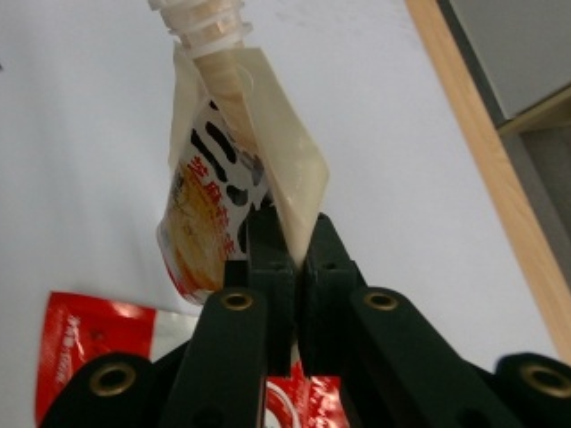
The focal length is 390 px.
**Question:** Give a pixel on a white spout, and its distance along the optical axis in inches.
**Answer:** (198, 22), 3.1 inches

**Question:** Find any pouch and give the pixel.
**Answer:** (225, 202)

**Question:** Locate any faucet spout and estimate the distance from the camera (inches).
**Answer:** I can't find the faucet spout in this picture.

